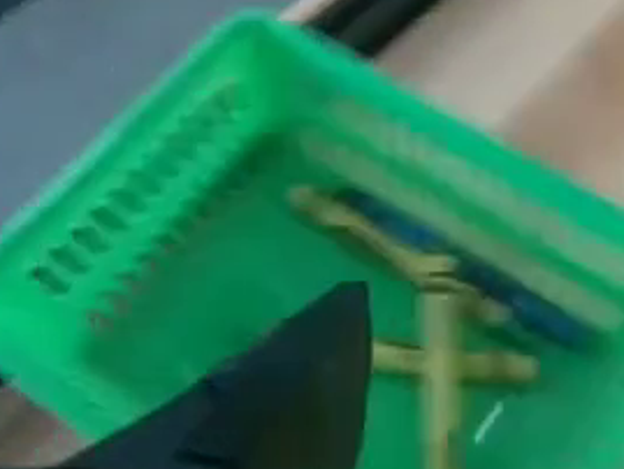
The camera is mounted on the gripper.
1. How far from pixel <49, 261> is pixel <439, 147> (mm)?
102 millimetres
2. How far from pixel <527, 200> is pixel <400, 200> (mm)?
49 millimetres
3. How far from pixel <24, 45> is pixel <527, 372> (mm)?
1383 millimetres
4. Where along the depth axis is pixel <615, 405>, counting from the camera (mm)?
178 millimetres
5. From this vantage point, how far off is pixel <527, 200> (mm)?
189 millimetres
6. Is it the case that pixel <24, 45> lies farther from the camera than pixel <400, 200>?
Yes
